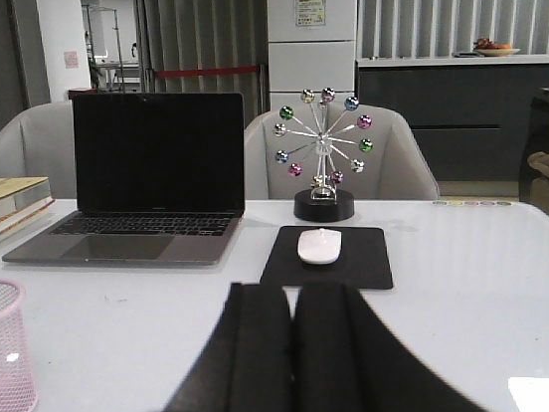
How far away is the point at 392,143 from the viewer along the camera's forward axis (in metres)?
1.051

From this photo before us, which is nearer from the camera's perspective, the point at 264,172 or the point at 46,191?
the point at 46,191

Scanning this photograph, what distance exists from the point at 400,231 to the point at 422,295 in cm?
20.9

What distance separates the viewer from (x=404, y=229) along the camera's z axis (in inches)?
30.96

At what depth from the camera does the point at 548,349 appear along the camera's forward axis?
47.2 centimetres

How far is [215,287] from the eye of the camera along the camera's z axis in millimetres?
611

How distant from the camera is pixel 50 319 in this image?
55.0 centimetres

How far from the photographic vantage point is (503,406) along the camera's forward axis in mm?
402

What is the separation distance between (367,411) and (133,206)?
85.4 centimetres

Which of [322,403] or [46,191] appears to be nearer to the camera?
[322,403]

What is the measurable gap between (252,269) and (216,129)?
30.1 centimetres

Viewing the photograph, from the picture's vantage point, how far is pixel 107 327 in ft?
1.741

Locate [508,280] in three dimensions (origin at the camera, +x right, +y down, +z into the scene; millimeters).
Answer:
(291, 92, 611)

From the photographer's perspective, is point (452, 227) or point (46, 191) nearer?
point (452, 227)

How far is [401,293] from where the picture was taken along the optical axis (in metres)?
0.585

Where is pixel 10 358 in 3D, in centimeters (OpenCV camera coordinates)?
(-20.1, 11.6, 38.6)

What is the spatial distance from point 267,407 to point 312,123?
3.652 ft

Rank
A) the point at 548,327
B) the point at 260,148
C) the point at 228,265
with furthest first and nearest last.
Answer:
1. the point at 260,148
2. the point at 228,265
3. the point at 548,327

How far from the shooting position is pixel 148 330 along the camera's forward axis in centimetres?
52.2

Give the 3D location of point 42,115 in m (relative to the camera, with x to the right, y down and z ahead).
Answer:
(-0.603, -0.234, 1.286)

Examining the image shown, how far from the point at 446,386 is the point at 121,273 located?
0.622 meters

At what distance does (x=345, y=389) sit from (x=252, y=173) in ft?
3.227

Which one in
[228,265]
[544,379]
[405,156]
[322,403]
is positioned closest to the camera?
[322,403]
